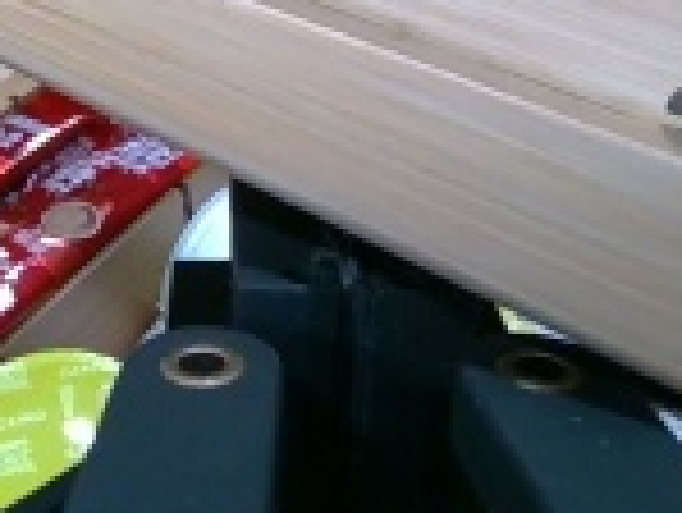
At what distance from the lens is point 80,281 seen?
25.0cm

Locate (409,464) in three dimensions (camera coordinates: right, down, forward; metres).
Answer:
(0.005, 0.017, 0.082)

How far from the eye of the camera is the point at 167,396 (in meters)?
0.070

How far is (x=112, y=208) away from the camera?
0.855 ft

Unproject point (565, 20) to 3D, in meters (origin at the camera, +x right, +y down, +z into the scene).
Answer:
(0.097, -0.104, 0.440)

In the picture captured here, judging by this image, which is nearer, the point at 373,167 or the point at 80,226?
the point at 373,167

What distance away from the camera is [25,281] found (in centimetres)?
24.1

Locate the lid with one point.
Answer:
(226,61)

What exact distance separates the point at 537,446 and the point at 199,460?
22mm

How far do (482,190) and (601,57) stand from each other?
0.373m

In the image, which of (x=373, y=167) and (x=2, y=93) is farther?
(x=2, y=93)

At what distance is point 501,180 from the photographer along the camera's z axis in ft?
0.233

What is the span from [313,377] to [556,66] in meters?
0.357

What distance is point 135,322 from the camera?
27.6 centimetres

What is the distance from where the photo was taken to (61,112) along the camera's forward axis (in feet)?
0.941

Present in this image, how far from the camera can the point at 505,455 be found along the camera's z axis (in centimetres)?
6.8
